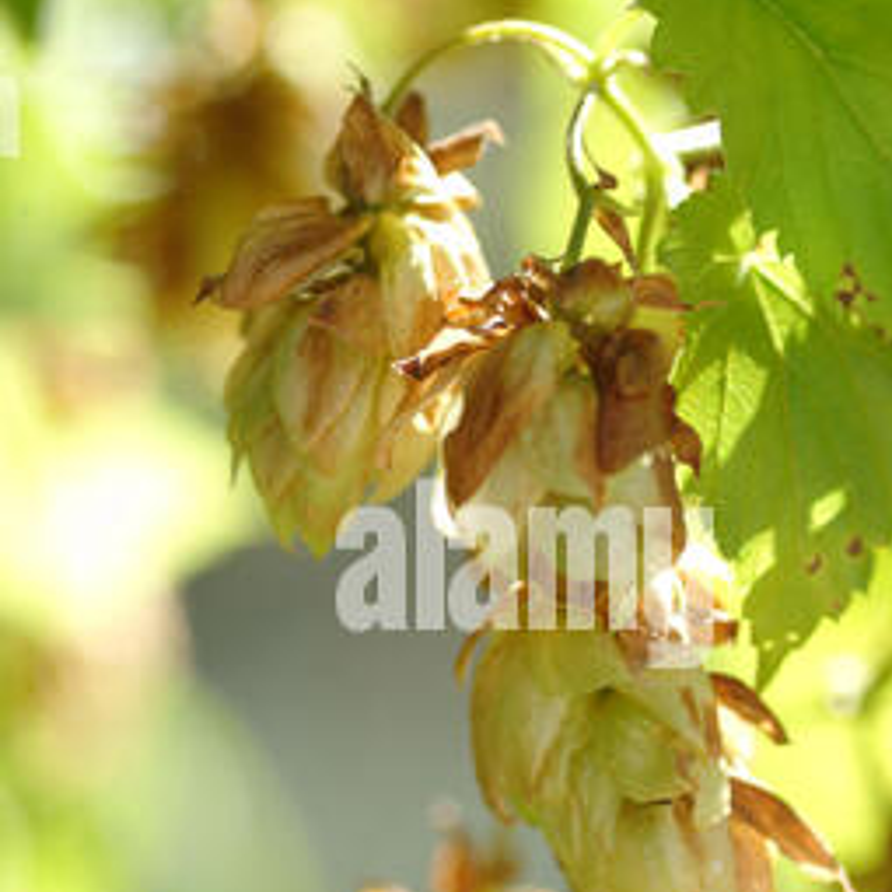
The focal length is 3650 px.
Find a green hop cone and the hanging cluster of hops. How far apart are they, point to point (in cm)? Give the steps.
Green hop cone: at (351, 323), depth ≈ 27.8 cm
Hanging cluster of hops: at (515, 466), depth ≈ 26.4 cm
Gap across the image ≈ 1.7 cm
Depth gap = 27.8 - 26.4 = 1.4 cm
Distance = √(gap across the image² + depth gap²) = √(1.7² + 1.4²) = 2.2 cm
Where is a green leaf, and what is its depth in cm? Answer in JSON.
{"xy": [788, 421], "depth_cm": 27.5}
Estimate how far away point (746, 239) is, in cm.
28.0
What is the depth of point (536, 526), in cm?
26.4
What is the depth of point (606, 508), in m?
0.261
